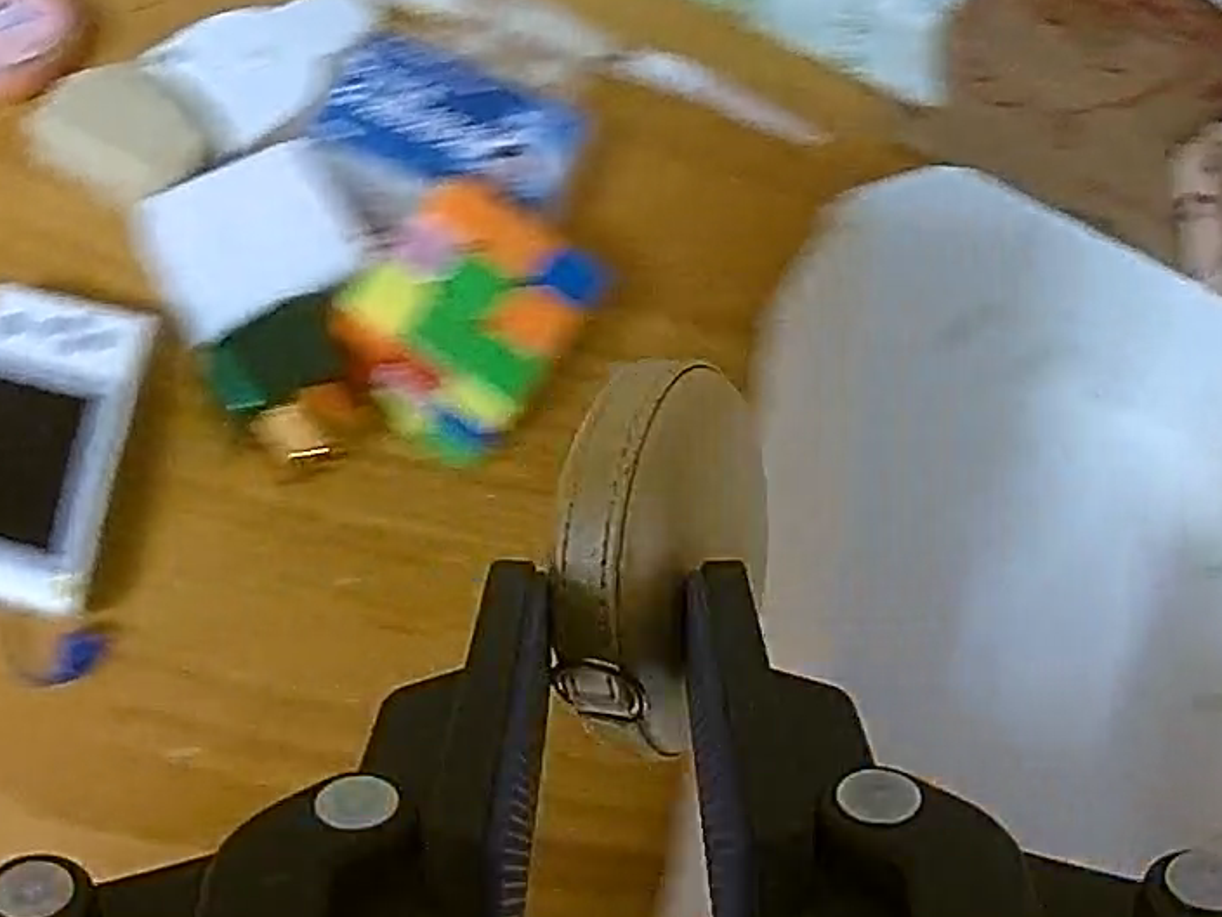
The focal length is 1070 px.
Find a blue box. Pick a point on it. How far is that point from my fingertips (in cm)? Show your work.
Where the fingertips would meet: pixel (611, 602), depth ~ 13.1 cm
Blue box: pixel (455, 136), depth ~ 34.3 cm
Ahead = object depth - fingertip depth = 34.3 - 13.1 = 21.2 cm
Right of the fingertips ~ -5.1 cm
Down from the fingertips ~ -9.6 cm
Distance = sqrt(ahead**2 + right**2 + down**2) = sqrt(21.2**2 + (-5.1)**2 + (-9.6)**2) = 23.8 cm
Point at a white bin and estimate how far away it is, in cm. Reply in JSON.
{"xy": [1063, 483], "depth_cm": 40.4}
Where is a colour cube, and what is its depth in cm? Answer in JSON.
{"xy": [473, 318], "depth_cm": 29.3}
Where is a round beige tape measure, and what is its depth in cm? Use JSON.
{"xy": [658, 509], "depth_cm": 13.5}
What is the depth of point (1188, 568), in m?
0.401
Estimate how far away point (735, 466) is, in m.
0.151
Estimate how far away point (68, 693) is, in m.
0.263
